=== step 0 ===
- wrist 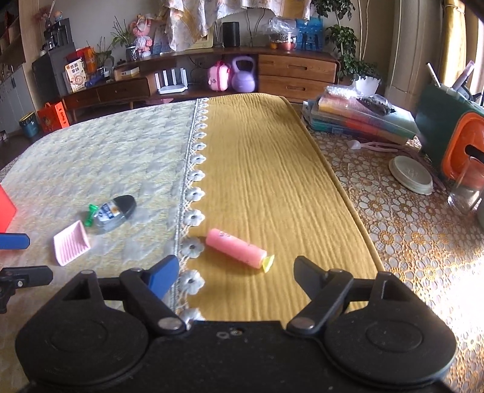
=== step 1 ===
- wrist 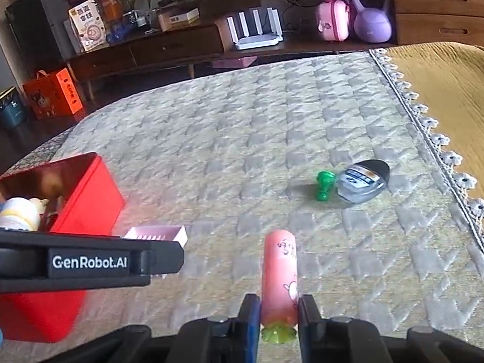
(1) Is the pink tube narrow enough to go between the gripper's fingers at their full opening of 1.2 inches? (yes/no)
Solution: Yes
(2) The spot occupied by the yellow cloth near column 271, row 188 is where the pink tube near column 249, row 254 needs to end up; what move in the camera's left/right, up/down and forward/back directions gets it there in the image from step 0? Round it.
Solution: 1 inch to the right, 2 inches up, 3 inches forward
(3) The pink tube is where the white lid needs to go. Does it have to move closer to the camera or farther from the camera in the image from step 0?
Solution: Closer
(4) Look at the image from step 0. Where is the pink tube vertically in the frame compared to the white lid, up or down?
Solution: Down
